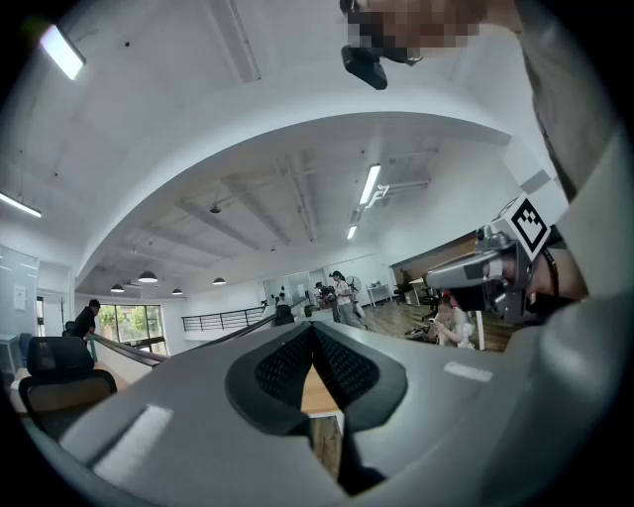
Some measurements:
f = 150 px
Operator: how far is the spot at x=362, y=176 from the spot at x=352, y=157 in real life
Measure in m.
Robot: About 0.7 meters, straight-line.
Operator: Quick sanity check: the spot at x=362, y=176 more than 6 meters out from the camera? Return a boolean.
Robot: False
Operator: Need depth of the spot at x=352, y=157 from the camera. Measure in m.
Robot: It's about 2.8 meters away.
